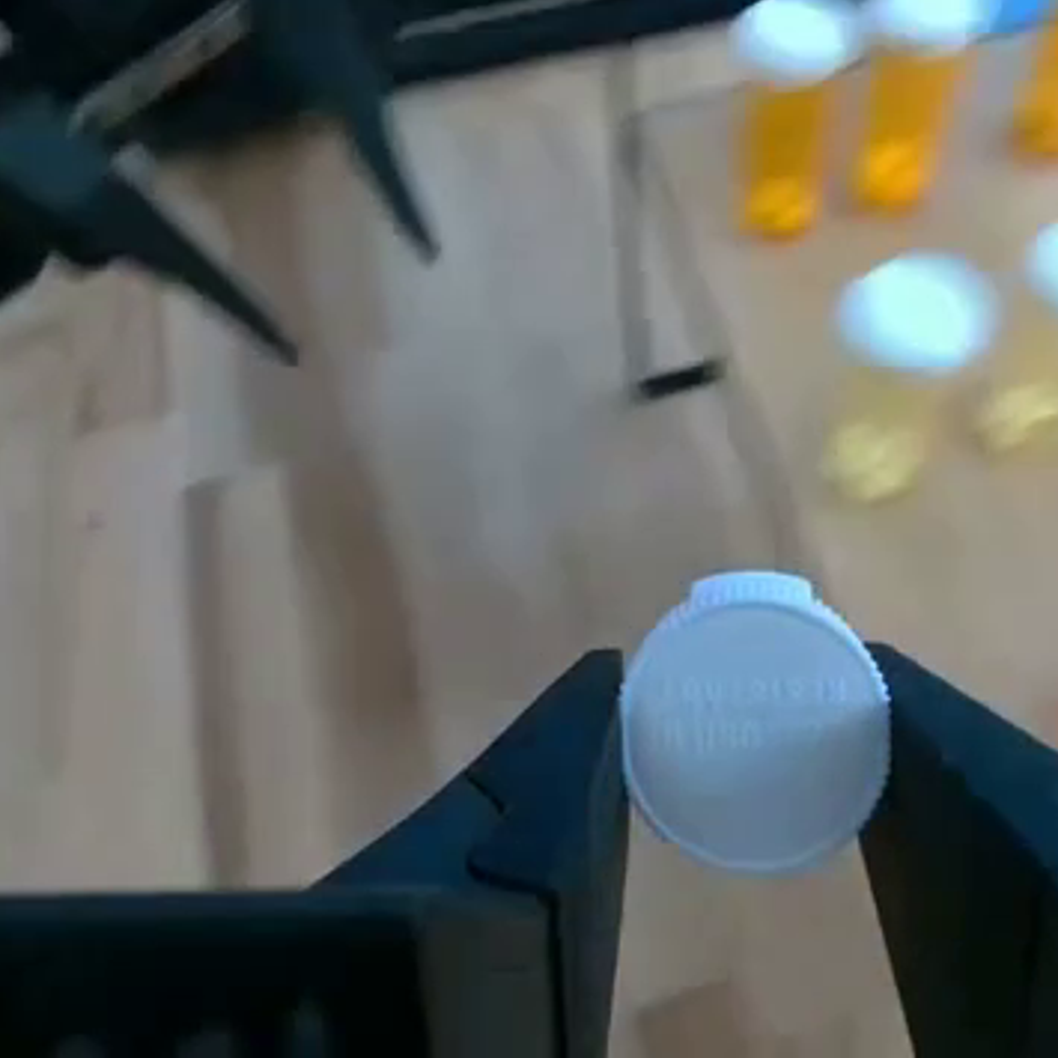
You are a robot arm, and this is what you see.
<question>If x increases rightward in the image, is the image x of the white cap at pixel x=755, y=698 minus the image x of the yellow bottle at pixel x=919, y=308 positive or negative?</question>
<answer>Negative</answer>
<question>Tap the yellow bottle at pixel x=919, y=308 on its side farthest from the white cap at pixel x=755, y=698. Does it scoot right or left as the camera sees it?</question>
<answer>Left</answer>
<question>A gripper starting at the camera moves straight at a fixed speed. Which of the white cap at pixel x=755, y=698 or the yellow bottle at pixel x=919, y=308 takes more time to reach?</question>
<answer>The yellow bottle</answer>
